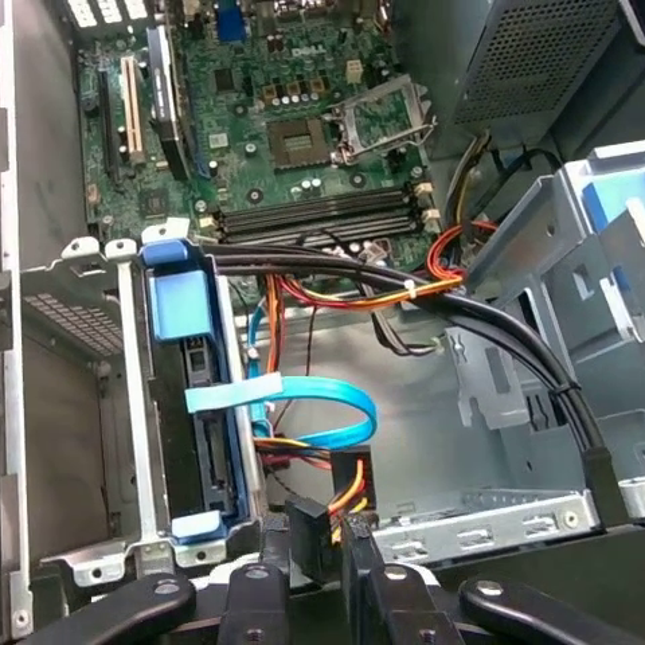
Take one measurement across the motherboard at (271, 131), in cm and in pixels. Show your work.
Physical span ≈ 25.4 cm
Opposite edges: (82, 126), (424, 136)
Span in the image = √((424 - 82)² + (136 - 126)²) = 342 px
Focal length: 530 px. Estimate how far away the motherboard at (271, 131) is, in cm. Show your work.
Depth = focal length × physical span / span in the image = 530 × 25.4 / 342 = 39.4 cm
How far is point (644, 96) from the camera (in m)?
0.306
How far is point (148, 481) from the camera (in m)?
0.194
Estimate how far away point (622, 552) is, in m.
0.167
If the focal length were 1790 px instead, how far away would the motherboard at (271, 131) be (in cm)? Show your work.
Depth = focal length × physical span / span in the image = 1790 × 25.4 / 342 = 132.9 cm
